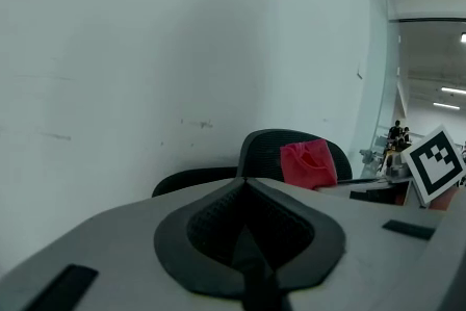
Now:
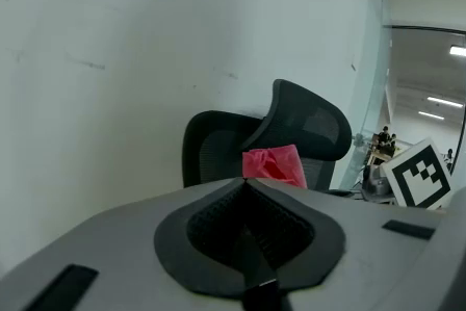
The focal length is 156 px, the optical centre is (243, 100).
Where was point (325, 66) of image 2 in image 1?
[324, 84]
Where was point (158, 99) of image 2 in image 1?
[126, 162]
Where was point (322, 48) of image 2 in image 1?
[320, 65]
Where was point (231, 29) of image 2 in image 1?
[196, 73]
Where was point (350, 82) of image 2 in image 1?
[356, 93]
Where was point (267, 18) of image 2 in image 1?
[244, 47]
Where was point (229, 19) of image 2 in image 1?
[192, 61]
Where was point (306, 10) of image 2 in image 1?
[295, 26]
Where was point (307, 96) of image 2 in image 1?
[294, 141]
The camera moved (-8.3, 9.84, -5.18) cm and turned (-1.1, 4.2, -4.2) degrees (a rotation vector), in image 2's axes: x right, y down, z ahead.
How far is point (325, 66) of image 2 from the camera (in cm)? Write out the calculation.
Match in image 1: (324, 84)
Lens distortion: too large to triangulate
Estimated depth ~ 62.3 cm
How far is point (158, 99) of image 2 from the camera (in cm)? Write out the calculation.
Match in image 1: (126, 162)
Lens distortion: too large to triangulate
Estimated depth ~ 28.4 cm
